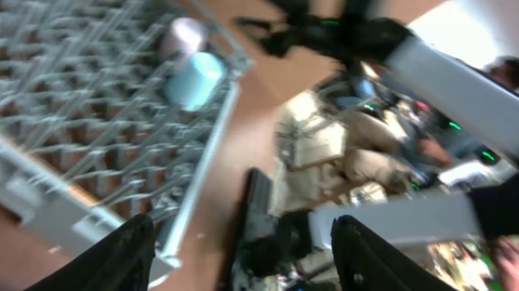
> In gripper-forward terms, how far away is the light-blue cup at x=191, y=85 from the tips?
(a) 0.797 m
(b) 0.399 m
b
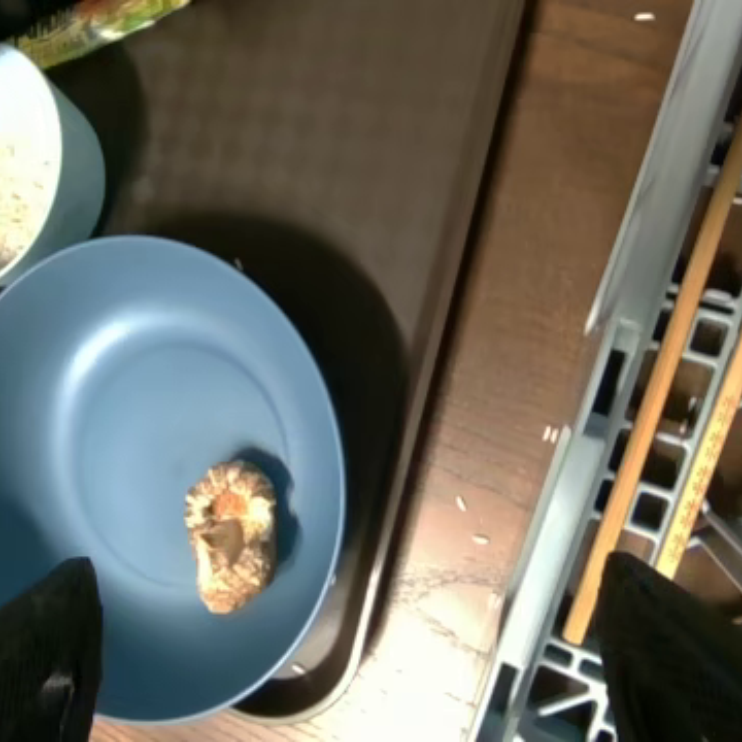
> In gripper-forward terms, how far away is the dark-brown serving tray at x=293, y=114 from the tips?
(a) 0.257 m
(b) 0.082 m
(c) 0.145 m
a
